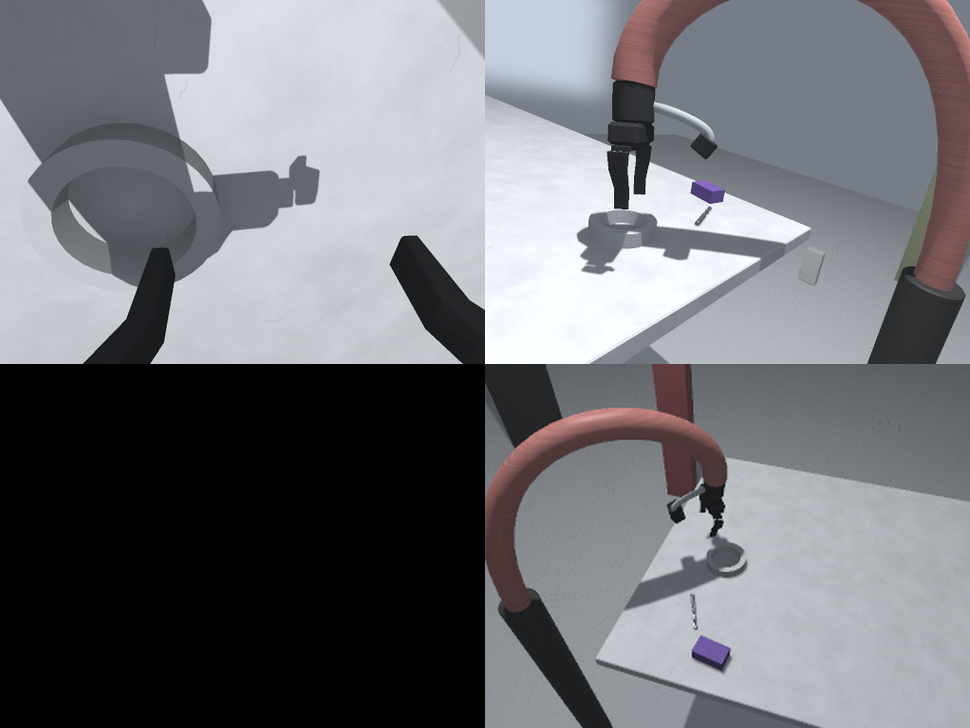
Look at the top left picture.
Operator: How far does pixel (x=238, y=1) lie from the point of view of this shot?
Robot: 13.7 cm.
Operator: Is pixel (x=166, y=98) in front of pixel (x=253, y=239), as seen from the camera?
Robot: Yep.
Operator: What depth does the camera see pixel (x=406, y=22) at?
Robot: 15.3 cm.
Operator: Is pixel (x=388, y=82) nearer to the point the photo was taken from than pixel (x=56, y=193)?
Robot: Nope.
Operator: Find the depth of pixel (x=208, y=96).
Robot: 15.7 cm.
